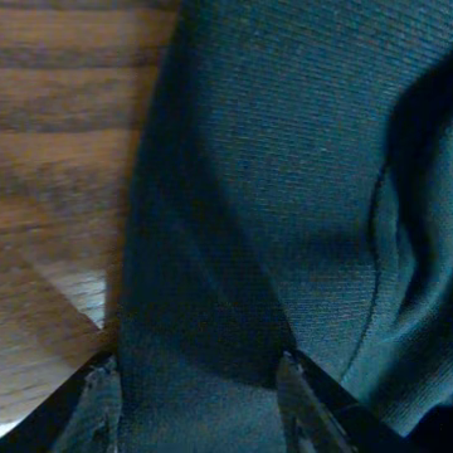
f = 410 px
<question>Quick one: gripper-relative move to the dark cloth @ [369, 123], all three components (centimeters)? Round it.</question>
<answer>right 4cm / up 5cm / forward 2cm</answer>
